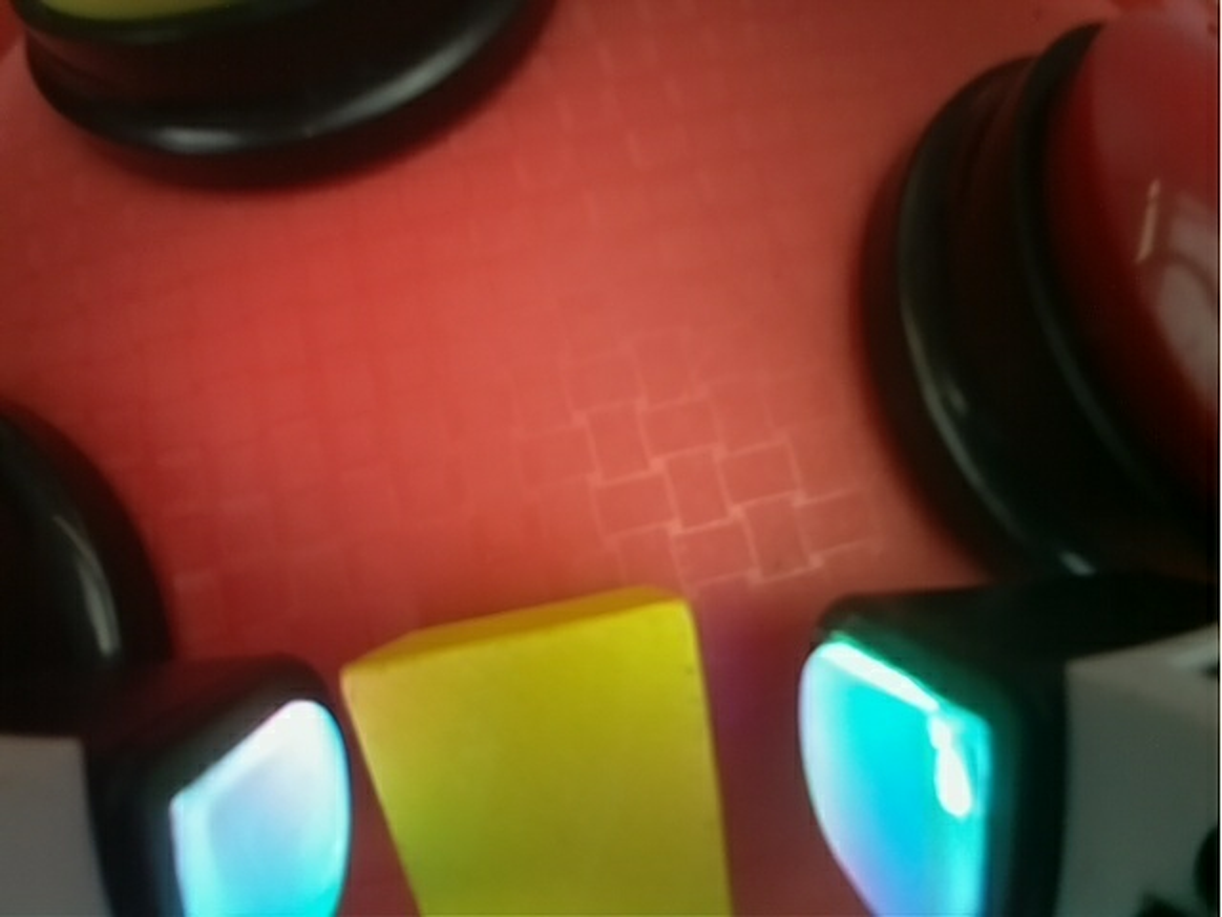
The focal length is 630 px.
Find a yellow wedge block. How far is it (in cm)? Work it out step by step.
Pixel: (537, 744)
Edges: (379, 794), (712, 746)
Apparent size = √((712 - 379)² + (794 - 746)²) = 336 px
Real size ≈ 2.9 cm
Distance from the camera = focal length × real size / apparent size = 630 × 2.9 / 336 = 5.4 cm
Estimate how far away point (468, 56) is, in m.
0.078
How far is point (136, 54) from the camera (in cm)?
6.7
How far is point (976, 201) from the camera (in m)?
0.067
